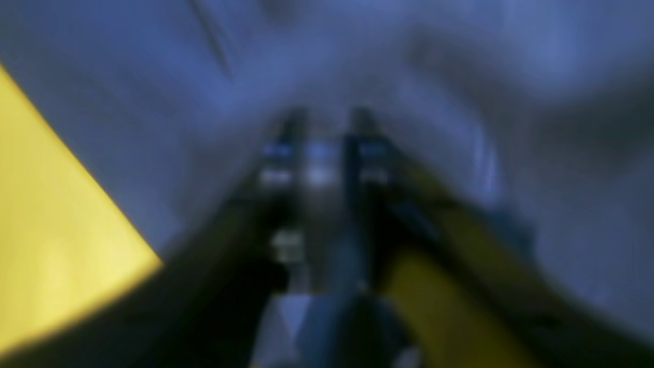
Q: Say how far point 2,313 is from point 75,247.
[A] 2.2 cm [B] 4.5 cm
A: B
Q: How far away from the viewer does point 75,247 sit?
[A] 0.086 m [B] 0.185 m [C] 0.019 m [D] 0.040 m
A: B
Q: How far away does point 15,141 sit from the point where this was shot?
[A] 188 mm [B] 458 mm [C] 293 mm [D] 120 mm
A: A
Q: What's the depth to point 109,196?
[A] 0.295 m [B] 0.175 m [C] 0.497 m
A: B
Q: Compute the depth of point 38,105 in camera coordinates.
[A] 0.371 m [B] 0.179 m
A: B
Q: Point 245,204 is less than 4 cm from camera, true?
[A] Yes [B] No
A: B
